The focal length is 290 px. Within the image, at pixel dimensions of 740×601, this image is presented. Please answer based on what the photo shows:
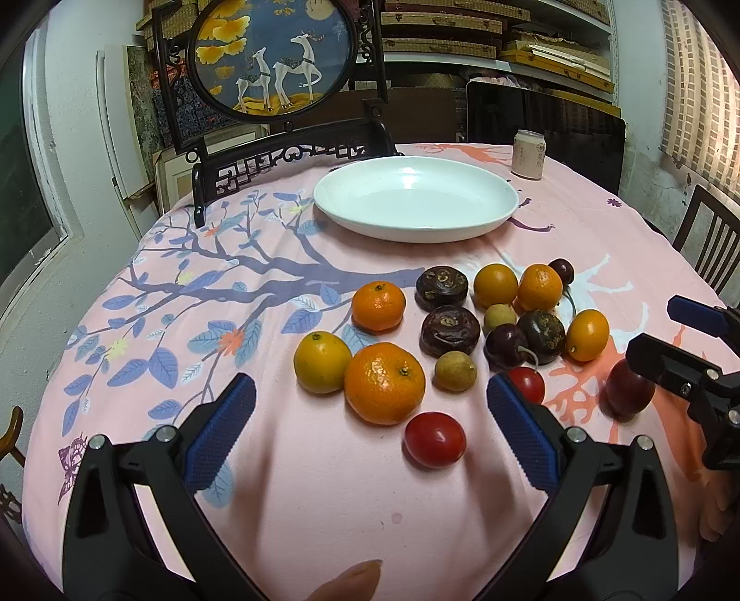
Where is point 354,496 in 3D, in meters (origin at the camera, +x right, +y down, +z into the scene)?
(-0.008, 0.106, 0.121)

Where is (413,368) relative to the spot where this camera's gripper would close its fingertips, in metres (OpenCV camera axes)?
(0.024, 0.006, 0.020)

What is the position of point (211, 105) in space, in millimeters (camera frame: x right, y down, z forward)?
(-260, -307, 335)

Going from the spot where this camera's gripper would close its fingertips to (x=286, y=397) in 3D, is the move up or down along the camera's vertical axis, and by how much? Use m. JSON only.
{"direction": "down", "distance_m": 0.032}

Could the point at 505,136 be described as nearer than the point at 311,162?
No

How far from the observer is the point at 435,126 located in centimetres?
108.1

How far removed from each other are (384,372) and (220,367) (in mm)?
129

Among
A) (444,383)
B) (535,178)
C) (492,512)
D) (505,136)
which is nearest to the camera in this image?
(492,512)

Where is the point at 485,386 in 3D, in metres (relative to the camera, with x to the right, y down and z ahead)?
(0.072, 0.058, 0.161)

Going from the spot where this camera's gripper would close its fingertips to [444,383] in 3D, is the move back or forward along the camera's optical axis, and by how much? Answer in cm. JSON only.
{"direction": "forward", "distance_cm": 2.8}

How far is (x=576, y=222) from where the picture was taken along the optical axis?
31.8 centimetres

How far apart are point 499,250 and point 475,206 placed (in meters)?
0.101

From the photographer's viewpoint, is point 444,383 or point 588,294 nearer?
point 444,383

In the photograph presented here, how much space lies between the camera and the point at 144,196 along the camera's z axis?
3.476 feet

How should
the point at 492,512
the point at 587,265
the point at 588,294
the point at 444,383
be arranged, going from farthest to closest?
the point at 587,265 > the point at 588,294 > the point at 444,383 > the point at 492,512

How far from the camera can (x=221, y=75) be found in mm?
315

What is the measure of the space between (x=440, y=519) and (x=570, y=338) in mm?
147

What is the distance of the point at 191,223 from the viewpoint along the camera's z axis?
15.99 inches

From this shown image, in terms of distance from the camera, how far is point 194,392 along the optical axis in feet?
0.559

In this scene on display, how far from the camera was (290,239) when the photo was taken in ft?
1.003

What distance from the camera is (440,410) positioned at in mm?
156

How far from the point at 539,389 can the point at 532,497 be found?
6.3 cm

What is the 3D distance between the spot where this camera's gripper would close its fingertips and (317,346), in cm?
4.1

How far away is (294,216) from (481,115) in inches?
41.87

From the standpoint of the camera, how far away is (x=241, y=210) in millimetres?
401

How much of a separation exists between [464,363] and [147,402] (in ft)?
0.769

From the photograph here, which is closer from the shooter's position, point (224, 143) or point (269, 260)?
point (269, 260)
